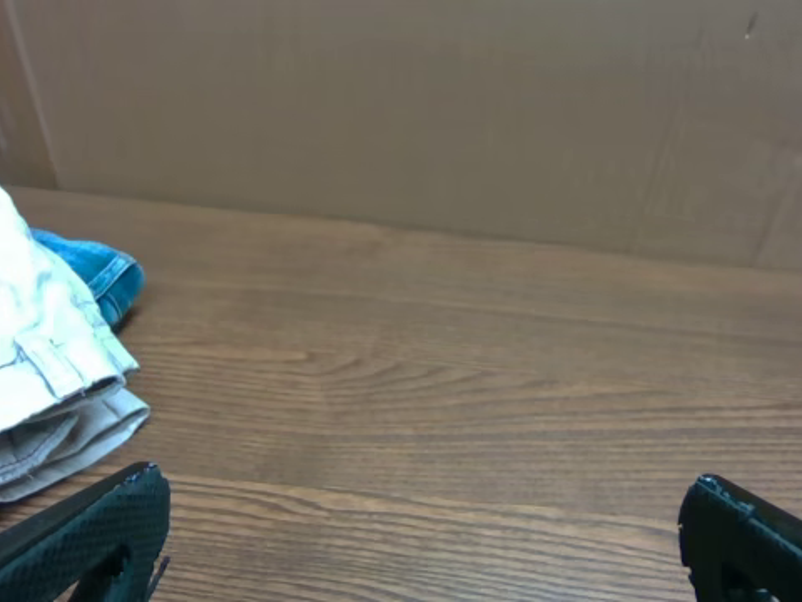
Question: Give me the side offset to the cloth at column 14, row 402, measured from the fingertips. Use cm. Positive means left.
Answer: 18.7

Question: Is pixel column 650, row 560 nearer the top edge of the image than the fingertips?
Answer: no

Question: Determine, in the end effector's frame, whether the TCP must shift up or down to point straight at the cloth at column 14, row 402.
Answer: down

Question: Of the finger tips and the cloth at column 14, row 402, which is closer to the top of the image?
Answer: the cloth at column 14, row 402

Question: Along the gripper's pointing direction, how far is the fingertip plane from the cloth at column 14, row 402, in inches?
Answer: 5.0

